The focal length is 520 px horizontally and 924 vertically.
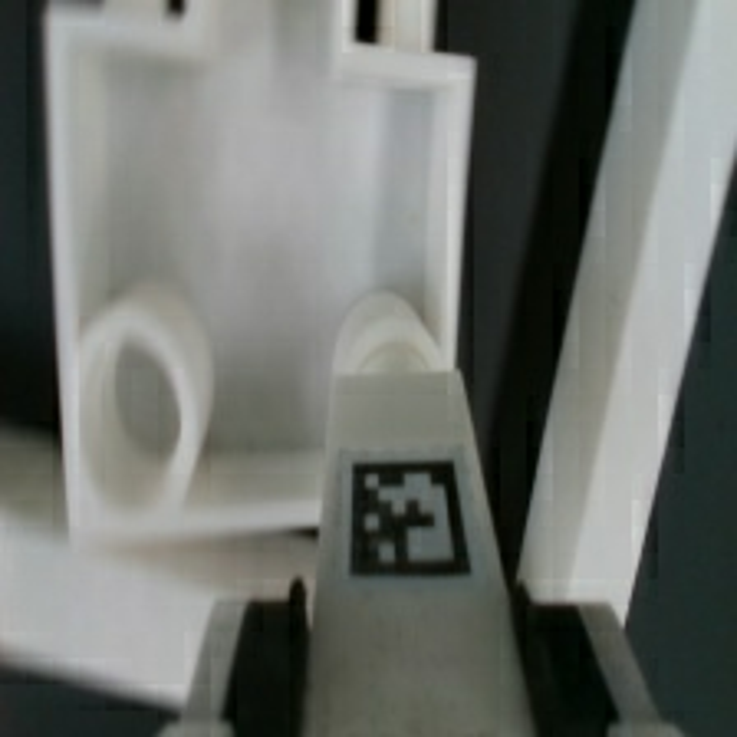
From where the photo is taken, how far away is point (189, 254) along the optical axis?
15.7 cm

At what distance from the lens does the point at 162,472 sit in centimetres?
15.0

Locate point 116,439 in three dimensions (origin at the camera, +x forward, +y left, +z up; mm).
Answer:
(153, 75, -13)

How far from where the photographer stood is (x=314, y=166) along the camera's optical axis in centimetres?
15.9

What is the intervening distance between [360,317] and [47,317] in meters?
0.093

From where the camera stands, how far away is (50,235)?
15.3 centimetres

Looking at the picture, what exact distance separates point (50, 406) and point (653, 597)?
0.691 ft

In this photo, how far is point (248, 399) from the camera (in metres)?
0.165

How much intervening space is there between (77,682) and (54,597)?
0.042 meters

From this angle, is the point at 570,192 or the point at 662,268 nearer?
the point at 662,268

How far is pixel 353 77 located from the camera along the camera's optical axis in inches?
6.02

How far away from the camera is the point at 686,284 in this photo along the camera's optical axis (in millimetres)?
149

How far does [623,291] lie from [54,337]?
0.553 ft

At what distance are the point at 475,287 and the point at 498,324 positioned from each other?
0.035 ft

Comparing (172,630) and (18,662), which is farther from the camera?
(18,662)

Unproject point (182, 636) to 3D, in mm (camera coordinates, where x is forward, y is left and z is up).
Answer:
(145, 53, -43)

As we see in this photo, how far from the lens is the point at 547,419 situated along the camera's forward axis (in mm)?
180

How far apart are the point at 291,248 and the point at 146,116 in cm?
4.6

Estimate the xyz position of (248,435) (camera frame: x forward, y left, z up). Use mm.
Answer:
(167, 40, -13)

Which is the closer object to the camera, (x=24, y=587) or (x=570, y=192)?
(x=24, y=587)

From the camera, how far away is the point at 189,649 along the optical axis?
14.6 cm
